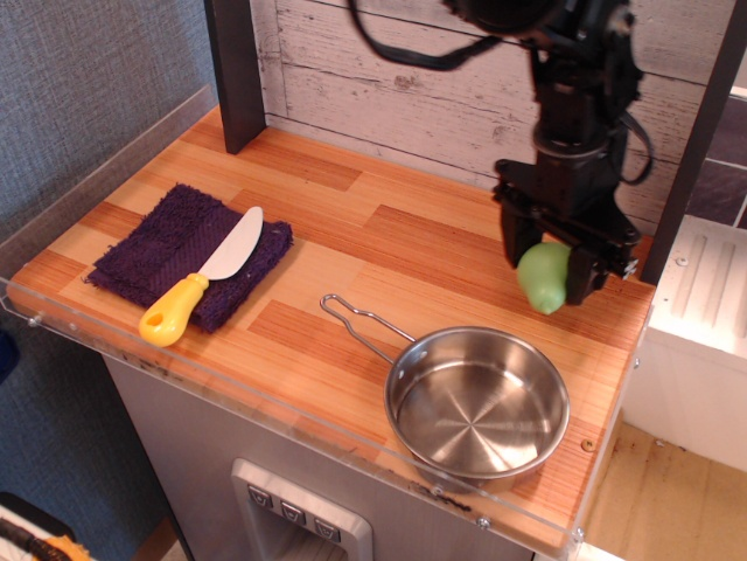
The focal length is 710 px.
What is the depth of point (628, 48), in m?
0.329
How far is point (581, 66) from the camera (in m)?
0.356
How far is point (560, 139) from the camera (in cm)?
36.7
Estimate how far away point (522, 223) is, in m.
0.439
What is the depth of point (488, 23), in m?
0.265
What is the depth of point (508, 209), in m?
0.432
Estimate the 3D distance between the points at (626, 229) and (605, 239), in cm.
1.5
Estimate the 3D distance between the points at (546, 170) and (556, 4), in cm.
14.5
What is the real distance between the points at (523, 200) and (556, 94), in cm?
9.3
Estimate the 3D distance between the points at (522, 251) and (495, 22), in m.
0.217
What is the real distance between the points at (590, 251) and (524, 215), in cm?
5.4
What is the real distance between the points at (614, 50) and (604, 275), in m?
0.156
